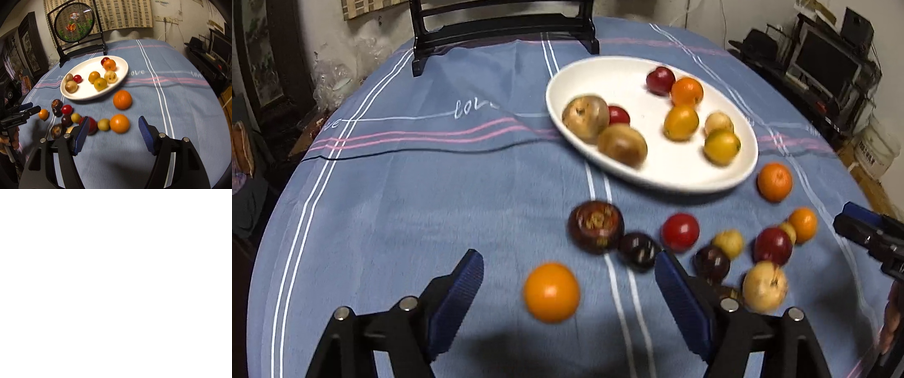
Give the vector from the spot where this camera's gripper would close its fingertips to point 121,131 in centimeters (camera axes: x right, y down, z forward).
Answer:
(1.0, 2.9, 2.4)

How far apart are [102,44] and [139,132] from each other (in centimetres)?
54.3

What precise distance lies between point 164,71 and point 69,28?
605 mm

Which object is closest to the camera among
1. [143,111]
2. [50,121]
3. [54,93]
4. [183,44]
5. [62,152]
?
[62,152]

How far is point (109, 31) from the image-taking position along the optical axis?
3.077 feet

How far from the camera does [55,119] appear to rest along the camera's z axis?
0.723 feet

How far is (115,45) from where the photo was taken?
1.838 feet

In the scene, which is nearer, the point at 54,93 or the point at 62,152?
the point at 62,152

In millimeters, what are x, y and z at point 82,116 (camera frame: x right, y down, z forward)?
(-82, 55, 214)

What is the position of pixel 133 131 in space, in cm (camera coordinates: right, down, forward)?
(3.7, 7.2, 16.7)

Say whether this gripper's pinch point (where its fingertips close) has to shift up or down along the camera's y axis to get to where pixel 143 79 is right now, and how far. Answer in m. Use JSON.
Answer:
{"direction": "up", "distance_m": 0.086}

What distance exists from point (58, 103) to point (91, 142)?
0.174 metres

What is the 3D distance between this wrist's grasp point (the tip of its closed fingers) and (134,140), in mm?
66

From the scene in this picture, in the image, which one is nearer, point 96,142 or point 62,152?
point 62,152

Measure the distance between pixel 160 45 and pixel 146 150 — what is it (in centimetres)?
54.9

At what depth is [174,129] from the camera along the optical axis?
5.57 inches

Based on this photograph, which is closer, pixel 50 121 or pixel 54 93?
pixel 50 121

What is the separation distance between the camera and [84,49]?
1.737 feet

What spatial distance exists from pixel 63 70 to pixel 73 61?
0.338 ft

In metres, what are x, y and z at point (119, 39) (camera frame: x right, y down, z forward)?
(0.062, -0.725, 1.013)

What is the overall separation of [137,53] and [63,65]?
512 millimetres

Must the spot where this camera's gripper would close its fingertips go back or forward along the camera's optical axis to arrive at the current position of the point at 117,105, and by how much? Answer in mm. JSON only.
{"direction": "forward", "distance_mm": 69}

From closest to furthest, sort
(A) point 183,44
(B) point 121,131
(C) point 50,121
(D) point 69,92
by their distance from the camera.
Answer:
1. (B) point 121,131
2. (C) point 50,121
3. (D) point 69,92
4. (A) point 183,44

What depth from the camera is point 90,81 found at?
0.921 feet

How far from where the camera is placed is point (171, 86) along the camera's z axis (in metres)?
0.216

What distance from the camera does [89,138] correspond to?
169 mm

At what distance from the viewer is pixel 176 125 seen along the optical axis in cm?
14.6
